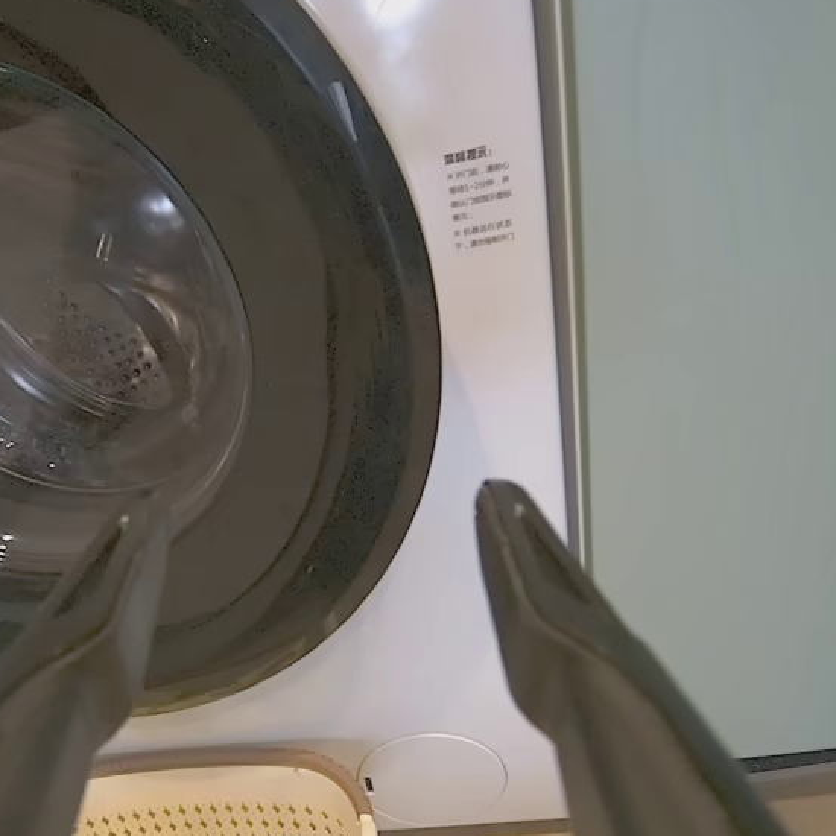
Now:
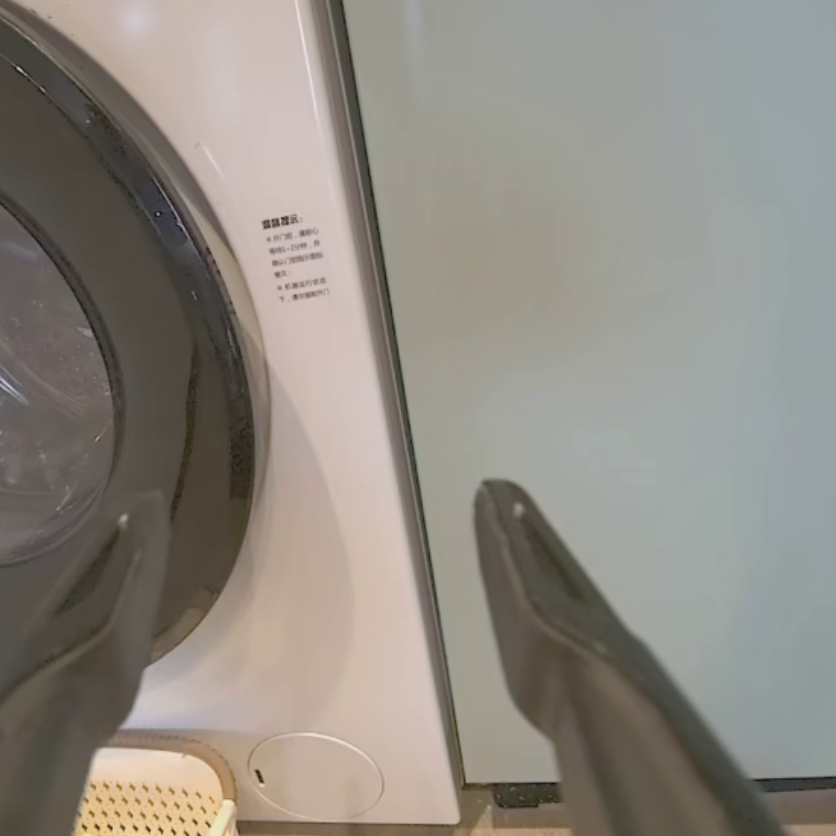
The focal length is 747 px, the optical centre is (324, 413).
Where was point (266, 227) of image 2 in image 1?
[449, 162]
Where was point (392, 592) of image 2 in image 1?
hidden
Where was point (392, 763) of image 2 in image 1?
[520, 758]
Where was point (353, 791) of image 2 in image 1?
[472, 792]
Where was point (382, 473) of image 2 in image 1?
[549, 441]
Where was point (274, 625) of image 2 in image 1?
[405, 618]
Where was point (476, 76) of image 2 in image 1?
out of view
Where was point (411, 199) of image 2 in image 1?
[618, 125]
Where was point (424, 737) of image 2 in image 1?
hidden
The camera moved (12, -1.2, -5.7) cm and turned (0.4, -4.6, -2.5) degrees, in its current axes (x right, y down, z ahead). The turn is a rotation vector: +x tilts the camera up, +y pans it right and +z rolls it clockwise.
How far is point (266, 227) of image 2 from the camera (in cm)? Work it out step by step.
In image 1: (449, 162)
Lens distortion: small
Corrected for the turn = (449, 162) rotated by (-0.4, 4.6, 2.5) degrees = (522, 171)
Disparity in x = 522 - 266 = 256 px
Pixels from centre = 522 - 324 = 198 px
Depth = (focal length * move right - pixels from centre * move ahead) / disparity = (747 * 12 - 198 * (-5.7)) / 256 = (8964 - (-1128.6)) / 256 = 10092.6 / 256 = 39.4 cm
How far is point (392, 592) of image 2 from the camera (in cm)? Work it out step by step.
In image 1: hidden, so can't triangulate
Depth ~ 49.8 cm
